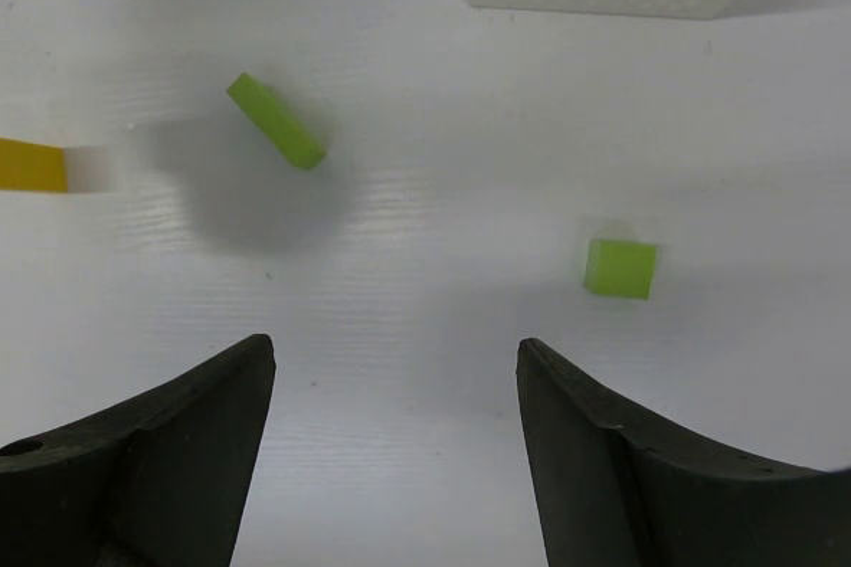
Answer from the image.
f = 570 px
I'm trying to figure out the layout here. Is the lime-green block near 252,95 on the left or the right of the narrow yellow block near 13,166 in the photo? Answer in JSON. -> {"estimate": "right"}
If we drive the gripper forward 10 inches, do the fingertips go past the point where they'd be even with the narrow yellow block near 13,166? Answer in JSON. -> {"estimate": true}
